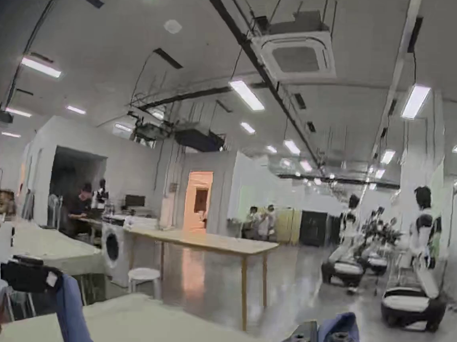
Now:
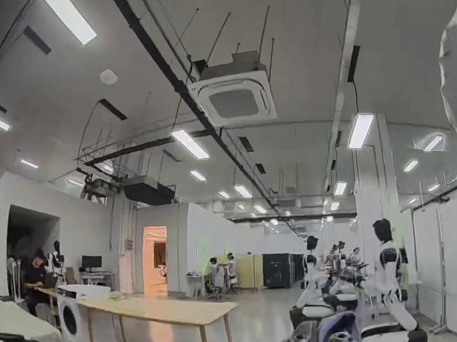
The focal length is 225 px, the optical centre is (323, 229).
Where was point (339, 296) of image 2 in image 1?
[369, 260]
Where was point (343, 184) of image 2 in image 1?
[391, 153]
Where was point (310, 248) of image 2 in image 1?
[351, 206]
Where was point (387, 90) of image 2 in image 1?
[446, 68]
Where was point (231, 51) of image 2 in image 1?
[293, 10]
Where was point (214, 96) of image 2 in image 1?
[277, 50]
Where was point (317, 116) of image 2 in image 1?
[374, 82]
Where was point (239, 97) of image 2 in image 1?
[301, 53]
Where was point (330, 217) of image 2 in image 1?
[373, 184]
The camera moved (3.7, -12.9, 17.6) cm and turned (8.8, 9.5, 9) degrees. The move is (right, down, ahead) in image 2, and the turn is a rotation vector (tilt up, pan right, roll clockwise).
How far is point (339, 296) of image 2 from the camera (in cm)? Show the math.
In image 1: (369, 260)
Lens distortion: small
With the camera's turn undone = (369, 260) rotated by (-8.8, -9.5, -9) degrees = (339, 290)
Shift in y = 290 - 296 = -6 px, too small to triangulate
Depth ≈ 442.8 cm
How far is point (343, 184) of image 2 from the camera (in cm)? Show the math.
In image 1: (391, 153)
Lens distortion: too large to triangulate
Depth ≈ 673.5 cm
